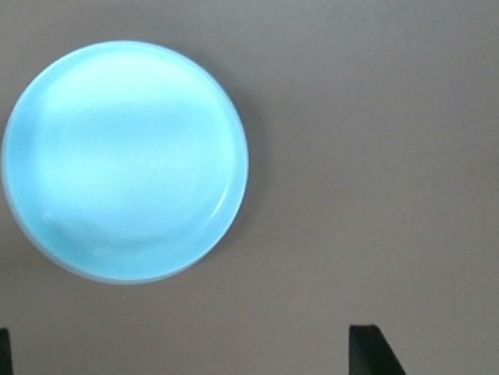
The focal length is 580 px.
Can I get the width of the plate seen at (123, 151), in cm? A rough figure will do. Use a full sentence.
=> Width-wise, the plate seen at (123, 151) comes in at 19 centimetres.
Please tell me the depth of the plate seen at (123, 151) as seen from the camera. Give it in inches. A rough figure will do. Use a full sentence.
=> The plate seen at (123, 151) appears at a camera distance of 18 inches.
